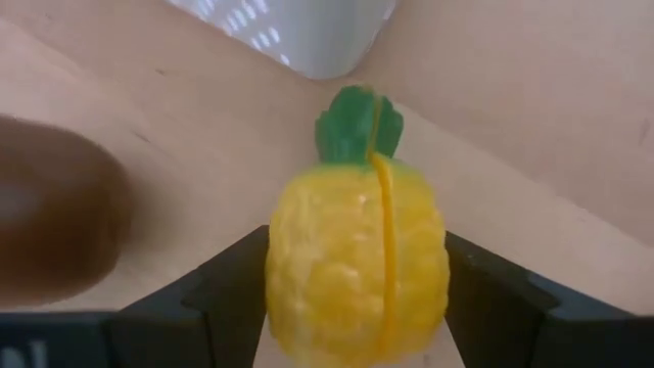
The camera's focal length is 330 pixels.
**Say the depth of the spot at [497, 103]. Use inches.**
I'd estimate 4.9 in.

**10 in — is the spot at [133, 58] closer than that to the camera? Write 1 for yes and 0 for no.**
1

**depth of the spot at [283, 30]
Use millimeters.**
Looks like 124 mm.

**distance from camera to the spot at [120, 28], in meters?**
Estimated at 0.131 m.

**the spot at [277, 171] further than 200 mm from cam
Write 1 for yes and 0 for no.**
0

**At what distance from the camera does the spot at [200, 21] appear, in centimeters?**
Approximately 13.1 cm.

